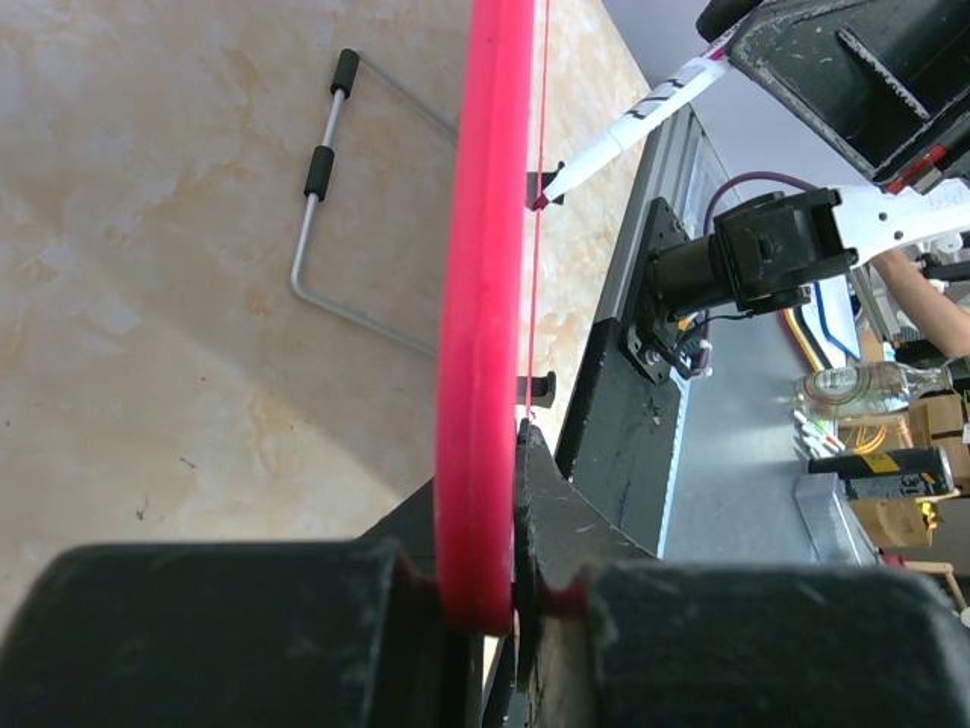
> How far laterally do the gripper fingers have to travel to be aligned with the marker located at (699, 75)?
Should be 6.4 centimetres right.
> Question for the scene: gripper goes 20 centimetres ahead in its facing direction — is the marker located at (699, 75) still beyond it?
No.
